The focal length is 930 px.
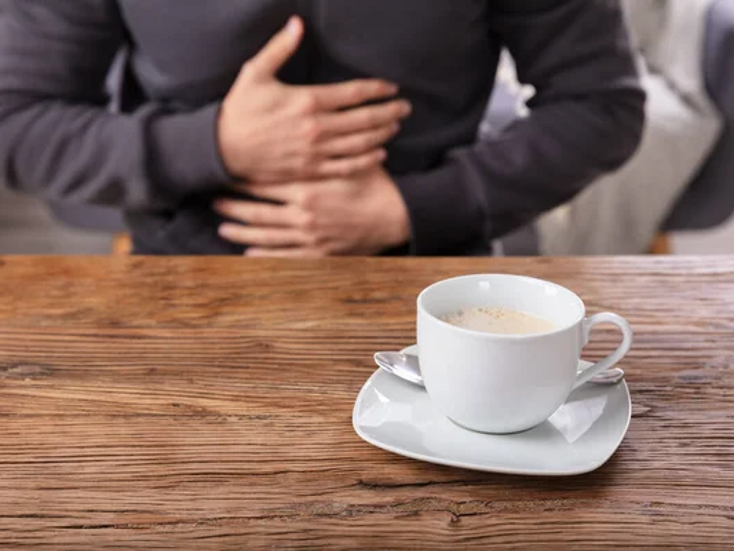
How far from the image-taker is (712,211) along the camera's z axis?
216 centimetres

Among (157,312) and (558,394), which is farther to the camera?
(157,312)

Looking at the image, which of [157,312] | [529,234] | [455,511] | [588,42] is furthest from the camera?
[529,234]

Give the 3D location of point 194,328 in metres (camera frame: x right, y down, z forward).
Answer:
(-0.12, 0.04, 0.65)

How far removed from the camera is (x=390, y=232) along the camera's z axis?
3.14 feet

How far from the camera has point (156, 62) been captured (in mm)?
968

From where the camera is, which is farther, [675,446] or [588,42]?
[588,42]

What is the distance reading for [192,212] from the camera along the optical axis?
3.24 ft

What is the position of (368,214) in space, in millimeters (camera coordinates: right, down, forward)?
(1, -62, 940)

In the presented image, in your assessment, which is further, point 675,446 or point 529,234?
point 529,234

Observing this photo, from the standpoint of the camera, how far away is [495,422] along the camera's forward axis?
0.49 metres

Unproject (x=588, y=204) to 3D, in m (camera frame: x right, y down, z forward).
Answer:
(0.48, -0.15, 2.02)

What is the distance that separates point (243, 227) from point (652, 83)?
5.21ft

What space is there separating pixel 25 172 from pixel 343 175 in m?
0.35

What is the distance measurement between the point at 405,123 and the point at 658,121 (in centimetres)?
125

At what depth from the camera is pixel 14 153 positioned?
1.00 m

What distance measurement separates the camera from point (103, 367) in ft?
1.94

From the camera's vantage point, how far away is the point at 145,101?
107 cm

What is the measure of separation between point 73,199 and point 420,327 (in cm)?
62

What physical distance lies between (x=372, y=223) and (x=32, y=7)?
1.40ft

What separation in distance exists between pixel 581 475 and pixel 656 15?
2.05 meters

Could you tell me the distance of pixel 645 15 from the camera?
7.53 feet

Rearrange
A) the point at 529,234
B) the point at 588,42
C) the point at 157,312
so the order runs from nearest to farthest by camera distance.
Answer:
1. the point at 157,312
2. the point at 588,42
3. the point at 529,234
